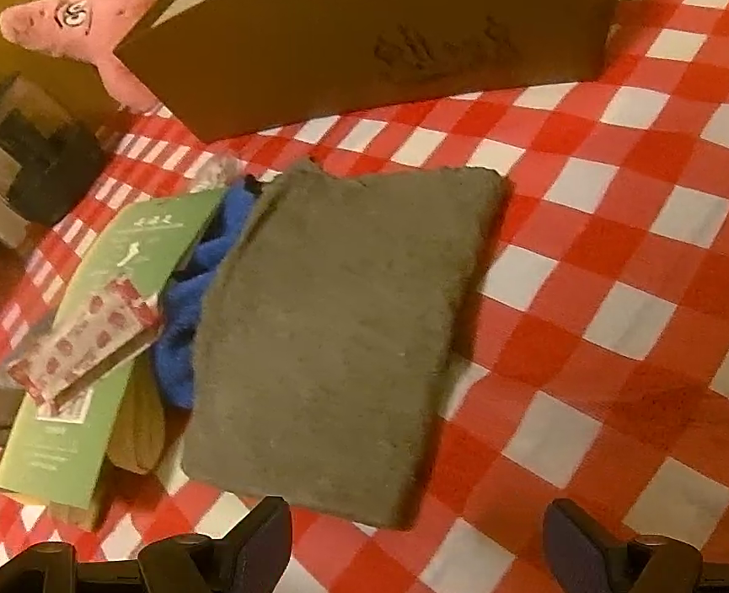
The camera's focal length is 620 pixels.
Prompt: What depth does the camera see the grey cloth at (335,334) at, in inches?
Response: 10.9in

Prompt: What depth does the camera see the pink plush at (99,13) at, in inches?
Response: 23.6in

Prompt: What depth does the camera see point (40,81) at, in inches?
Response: 26.5in

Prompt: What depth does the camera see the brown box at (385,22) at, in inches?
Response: 13.0in

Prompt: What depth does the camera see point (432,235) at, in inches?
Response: 11.1in

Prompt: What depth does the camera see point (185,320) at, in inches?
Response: 12.5in

